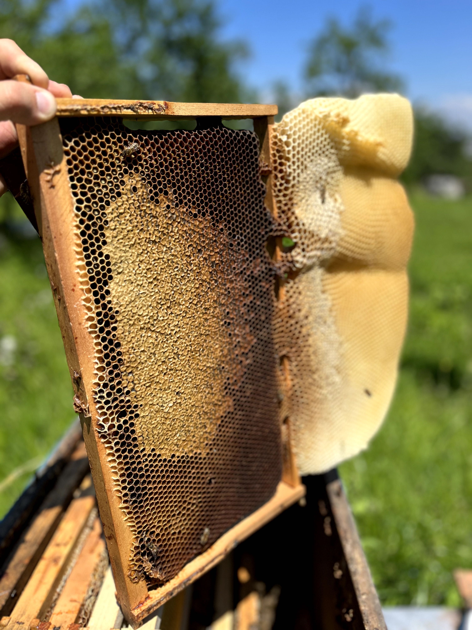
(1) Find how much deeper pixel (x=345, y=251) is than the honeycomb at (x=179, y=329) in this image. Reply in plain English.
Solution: 146 millimetres farther.
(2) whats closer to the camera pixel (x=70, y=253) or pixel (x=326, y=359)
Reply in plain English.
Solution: Pixel (x=70, y=253), by the look of it.
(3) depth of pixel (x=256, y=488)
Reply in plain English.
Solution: Depth: 703 millimetres.
